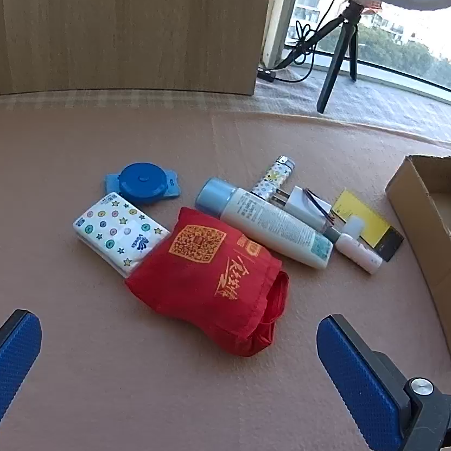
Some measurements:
<question>If the photo were rotated a quarter turn clockwise, would the blue round case at x=143, y=183 end up nearer the bottom or top?</question>
<answer>top</answer>
<question>Which sits closer to the frame's left border: the tissue pack or the white bottle at x=273, y=225?</question>
<answer>the tissue pack</answer>
<question>Rotate the picture 90 degrees clockwise: which edge, top or bottom, is the tissue pack now closer to?</question>
<answer>top</answer>
